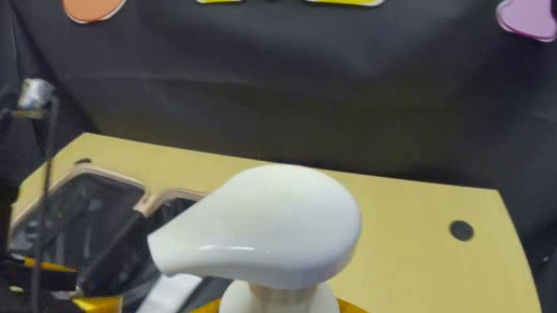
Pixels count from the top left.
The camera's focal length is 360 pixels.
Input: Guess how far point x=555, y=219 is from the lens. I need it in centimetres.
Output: 73 centimetres.
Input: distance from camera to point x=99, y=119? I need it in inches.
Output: 28 inches.
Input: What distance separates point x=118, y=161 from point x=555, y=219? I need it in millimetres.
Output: 1095 millimetres.
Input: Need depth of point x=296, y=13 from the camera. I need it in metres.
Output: 0.59 metres.
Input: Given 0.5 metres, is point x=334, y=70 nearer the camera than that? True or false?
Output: False.
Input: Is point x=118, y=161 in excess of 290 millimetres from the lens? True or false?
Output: True.
